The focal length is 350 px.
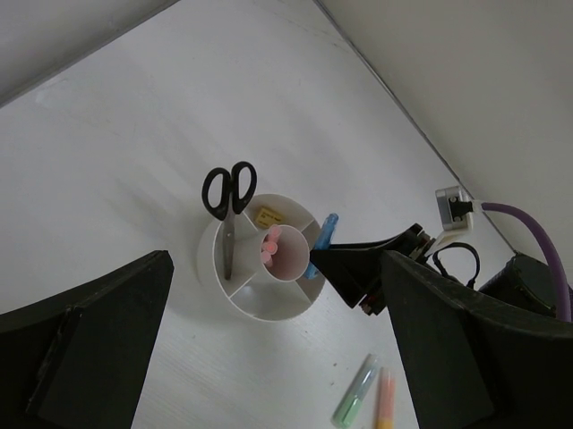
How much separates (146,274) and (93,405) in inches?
1.75

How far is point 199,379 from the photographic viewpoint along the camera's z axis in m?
0.423

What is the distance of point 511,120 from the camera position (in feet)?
2.105

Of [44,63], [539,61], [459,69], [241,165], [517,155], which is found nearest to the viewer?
[241,165]

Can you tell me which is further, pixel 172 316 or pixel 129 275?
pixel 172 316

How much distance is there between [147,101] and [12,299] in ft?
0.905

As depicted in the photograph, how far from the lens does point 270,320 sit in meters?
0.385

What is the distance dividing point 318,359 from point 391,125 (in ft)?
1.516

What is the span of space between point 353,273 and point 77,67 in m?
0.409

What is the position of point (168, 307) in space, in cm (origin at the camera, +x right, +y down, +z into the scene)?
(-14.5, 10.6, 42.2)

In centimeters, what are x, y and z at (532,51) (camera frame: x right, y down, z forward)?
(38.5, -26.7, 54.9)

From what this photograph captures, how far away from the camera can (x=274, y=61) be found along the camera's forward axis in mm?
575

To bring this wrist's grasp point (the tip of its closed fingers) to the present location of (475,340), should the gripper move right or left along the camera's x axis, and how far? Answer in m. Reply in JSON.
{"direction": "right", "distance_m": 0.047}

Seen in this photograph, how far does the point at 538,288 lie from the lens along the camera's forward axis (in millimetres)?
279

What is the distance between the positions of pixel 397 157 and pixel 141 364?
2.121 feet

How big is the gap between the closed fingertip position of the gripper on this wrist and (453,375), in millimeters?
82

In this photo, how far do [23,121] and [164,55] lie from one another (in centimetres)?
19.5

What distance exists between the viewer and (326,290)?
1.769 ft

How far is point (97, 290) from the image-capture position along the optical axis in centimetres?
9.8

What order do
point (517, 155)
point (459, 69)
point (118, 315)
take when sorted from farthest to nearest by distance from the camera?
point (517, 155) → point (459, 69) → point (118, 315)

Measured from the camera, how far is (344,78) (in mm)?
653

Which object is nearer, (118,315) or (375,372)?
(118,315)

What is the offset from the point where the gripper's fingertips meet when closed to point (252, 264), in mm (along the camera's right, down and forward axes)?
(-34, 32, 227)

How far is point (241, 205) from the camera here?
0.378 metres

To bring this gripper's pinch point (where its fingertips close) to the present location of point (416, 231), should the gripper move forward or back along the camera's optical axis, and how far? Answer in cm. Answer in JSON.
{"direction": "forward", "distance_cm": 22.6}

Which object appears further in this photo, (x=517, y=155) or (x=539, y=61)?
(x=517, y=155)

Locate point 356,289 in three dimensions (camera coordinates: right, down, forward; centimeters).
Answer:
(7.2, 7.4, 37.2)
